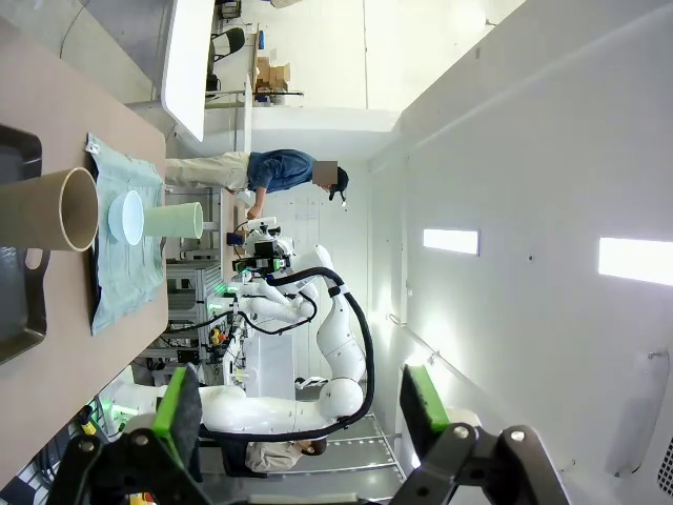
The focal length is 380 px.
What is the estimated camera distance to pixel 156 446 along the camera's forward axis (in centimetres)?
8.8

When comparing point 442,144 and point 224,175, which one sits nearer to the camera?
point 224,175

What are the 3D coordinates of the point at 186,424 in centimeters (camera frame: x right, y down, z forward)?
(-4.9, 5.5, 11.2)

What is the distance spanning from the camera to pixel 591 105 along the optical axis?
1420 mm

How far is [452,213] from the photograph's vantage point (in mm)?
3002

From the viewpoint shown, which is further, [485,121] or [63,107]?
[485,121]

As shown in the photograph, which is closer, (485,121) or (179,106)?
(179,106)

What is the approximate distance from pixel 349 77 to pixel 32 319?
3.95m

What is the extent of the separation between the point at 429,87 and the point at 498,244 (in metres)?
1.76

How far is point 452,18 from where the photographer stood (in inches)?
145.48

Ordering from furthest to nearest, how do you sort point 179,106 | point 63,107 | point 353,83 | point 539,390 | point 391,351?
point 391,351
point 353,83
point 539,390
point 179,106
point 63,107

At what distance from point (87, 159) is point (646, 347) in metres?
1.87

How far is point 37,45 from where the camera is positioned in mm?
372

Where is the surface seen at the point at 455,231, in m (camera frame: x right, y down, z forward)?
(0.971, -0.212, 2.949)

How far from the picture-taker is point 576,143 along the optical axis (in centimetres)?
156.6

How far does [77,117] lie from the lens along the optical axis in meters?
0.53

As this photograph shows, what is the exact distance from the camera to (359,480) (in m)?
3.87

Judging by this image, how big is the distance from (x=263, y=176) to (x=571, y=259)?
200.8 cm

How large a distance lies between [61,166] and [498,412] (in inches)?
102.01

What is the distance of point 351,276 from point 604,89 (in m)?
3.96

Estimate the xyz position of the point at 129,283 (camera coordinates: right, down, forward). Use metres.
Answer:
(-0.454, 0.055, 0.766)

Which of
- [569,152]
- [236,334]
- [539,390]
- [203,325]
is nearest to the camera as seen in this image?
[569,152]

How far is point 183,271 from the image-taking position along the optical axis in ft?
8.34
